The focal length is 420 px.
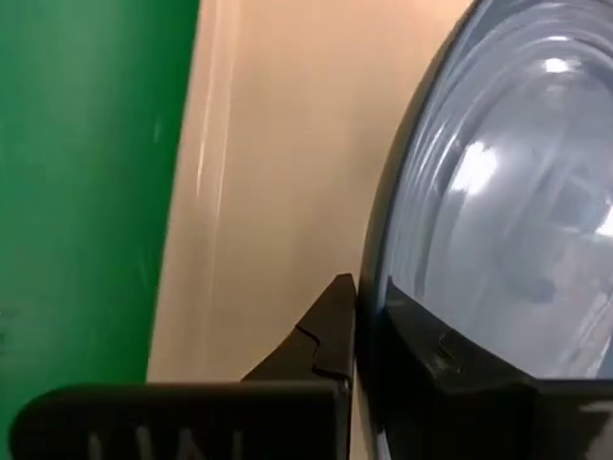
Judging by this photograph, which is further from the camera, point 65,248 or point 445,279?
point 65,248

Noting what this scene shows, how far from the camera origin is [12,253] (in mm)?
155

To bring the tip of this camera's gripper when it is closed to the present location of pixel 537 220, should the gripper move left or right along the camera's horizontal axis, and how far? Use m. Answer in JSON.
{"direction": "right", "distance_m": 0.063}

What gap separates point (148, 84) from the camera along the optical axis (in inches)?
7.77

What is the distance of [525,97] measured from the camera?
0.431 ft

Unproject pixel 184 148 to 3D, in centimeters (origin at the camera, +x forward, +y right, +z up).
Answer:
(19.4, -5.5, 3.7)

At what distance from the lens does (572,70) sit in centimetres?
13.3

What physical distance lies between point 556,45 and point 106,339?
0.186 metres

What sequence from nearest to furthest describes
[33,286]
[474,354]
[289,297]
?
1. [474,354]
2. [33,286]
3. [289,297]

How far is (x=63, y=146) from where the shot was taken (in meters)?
0.174

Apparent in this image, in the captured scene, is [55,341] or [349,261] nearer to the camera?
[55,341]

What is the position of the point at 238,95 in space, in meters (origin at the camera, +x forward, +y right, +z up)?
(0.214, -0.034, 0.069)

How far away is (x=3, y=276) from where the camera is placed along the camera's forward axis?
152mm

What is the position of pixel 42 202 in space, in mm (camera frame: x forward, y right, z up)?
(165, -101, 11)

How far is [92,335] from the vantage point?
0.517 ft

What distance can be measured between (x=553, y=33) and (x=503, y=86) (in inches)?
0.89

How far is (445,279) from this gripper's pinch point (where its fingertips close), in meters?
0.037

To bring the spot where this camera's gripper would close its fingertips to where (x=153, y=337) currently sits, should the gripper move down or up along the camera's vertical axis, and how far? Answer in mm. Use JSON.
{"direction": "down", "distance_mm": 24}

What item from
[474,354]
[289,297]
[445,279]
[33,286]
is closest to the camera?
[474,354]

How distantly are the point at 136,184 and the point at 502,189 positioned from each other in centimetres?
14.5

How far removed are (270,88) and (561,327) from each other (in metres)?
0.175

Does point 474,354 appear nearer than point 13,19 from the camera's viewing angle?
Yes

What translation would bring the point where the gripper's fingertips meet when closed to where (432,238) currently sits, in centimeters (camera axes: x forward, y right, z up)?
(2.1, 2.3, 1.5)

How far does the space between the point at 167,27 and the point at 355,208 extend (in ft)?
0.430

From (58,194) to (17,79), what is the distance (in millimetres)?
52

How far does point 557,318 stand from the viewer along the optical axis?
0.470 feet

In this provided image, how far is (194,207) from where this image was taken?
0.615ft
